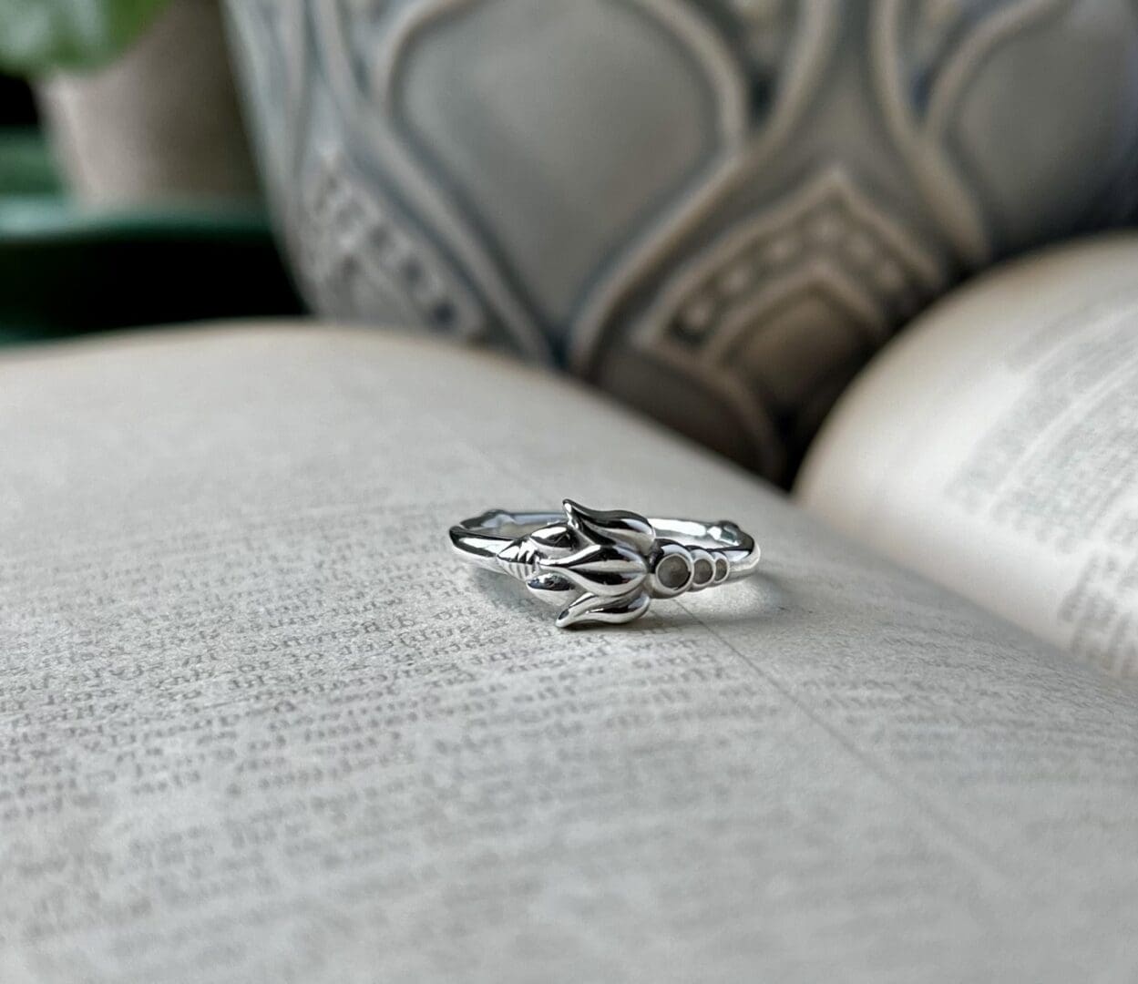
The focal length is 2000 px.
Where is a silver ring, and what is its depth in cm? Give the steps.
Location: (606, 557)
Edge pixels: (456, 549), (755, 563)
Size in pixels = √((755 - 456)² + (563 - 549)²) = 299 px
Actual size ≈ 2.1 cm
Distance = focal length · actual size / size in pixels = 2000 · 2.1 / 299 = 14.0 cm
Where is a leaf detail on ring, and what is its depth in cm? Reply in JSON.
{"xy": [601, 568], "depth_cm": 13.3}
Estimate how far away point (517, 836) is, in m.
0.113
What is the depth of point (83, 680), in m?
0.129
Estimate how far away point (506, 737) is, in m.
0.121
